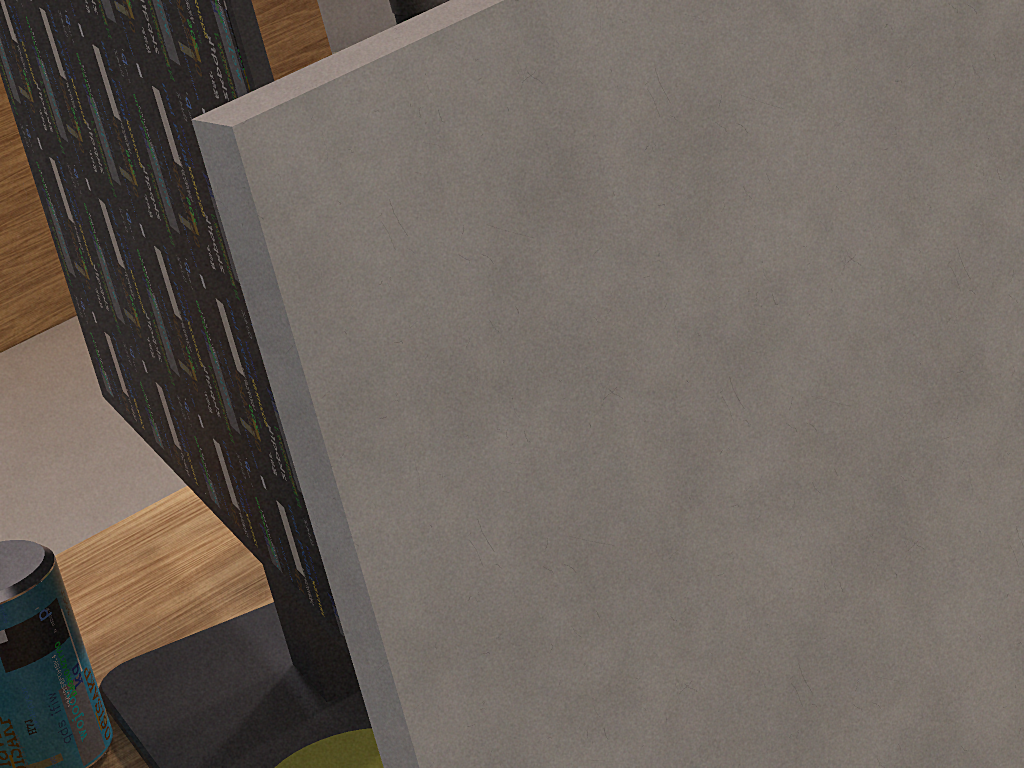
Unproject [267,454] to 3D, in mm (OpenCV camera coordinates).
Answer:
(-111, 32, 1539)

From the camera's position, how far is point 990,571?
1090 mm

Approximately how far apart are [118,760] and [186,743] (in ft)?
0.148

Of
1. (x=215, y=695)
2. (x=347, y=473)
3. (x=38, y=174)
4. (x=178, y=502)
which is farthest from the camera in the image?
(x=178, y=502)

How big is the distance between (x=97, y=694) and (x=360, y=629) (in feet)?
2.533

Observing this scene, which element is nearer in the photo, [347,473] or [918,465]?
[347,473]

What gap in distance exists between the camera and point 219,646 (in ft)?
5.797

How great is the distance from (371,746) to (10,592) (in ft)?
1.048

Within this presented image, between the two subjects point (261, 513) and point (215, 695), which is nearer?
point (261, 513)

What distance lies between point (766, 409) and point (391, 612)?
14.5cm

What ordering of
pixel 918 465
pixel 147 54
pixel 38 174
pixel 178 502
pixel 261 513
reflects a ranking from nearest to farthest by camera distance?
pixel 918 465 → pixel 147 54 → pixel 261 513 → pixel 38 174 → pixel 178 502

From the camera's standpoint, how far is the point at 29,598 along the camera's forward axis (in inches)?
65.03

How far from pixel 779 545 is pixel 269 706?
696 millimetres

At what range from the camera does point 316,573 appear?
1533 mm

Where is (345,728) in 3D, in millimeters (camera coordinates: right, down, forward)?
(-81, 167, 1645)

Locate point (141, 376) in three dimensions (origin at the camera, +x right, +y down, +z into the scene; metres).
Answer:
(-0.194, -0.004, 1.775)

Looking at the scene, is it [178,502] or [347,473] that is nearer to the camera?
[347,473]

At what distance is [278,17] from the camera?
15.463 ft

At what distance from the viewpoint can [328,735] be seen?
1643 millimetres

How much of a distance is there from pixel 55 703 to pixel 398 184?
80.1cm

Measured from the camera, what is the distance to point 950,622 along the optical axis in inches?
42.60

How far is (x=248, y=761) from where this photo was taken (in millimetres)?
1638

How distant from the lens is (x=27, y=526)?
394.4 centimetres
